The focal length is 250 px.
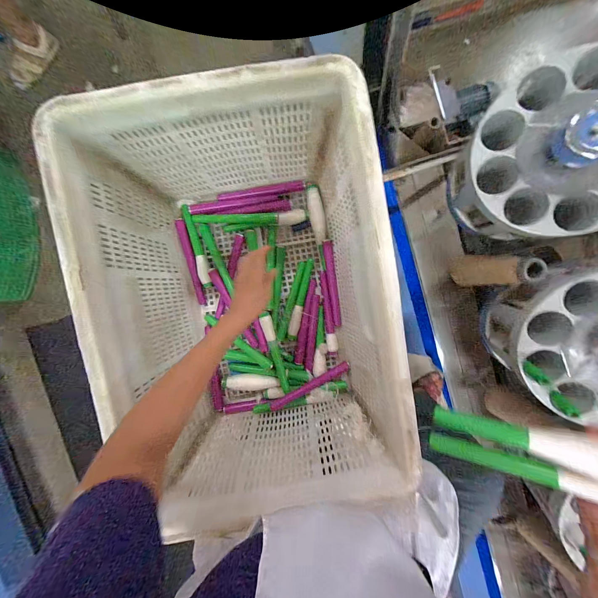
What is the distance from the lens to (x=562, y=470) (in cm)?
25.2

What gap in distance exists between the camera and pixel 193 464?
44.5 cm

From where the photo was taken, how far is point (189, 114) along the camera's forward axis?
0.34 meters

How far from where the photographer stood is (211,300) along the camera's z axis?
61.4 centimetres

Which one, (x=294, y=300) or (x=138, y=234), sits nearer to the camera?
(x=138, y=234)

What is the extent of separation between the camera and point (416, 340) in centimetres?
92.5

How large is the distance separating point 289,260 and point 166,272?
0.28m

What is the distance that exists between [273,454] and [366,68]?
43.60 inches

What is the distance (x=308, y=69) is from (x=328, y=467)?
1.863ft

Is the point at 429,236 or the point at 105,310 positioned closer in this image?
the point at 105,310

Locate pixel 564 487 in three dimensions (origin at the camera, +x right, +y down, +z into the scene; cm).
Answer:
(26.4, 18.7, 24.9)

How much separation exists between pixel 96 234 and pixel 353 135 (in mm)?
379

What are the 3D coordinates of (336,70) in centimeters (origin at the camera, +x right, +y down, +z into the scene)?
(4.6, -28.2, 31.0)

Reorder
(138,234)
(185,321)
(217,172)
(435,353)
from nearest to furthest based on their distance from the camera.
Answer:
(138,234) < (217,172) < (185,321) < (435,353)

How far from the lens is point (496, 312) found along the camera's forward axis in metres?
0.55

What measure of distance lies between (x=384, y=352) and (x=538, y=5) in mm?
1716

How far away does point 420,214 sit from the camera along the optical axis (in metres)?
0.96

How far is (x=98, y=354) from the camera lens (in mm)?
338

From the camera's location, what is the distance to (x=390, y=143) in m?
0.89

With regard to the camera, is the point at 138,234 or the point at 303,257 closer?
the point at 138,234

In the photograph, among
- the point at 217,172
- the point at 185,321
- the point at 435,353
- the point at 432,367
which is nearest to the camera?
the point at 217,172

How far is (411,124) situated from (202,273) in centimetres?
81.3

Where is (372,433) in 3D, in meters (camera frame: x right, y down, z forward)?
(0.128, 0.234, 0.437)
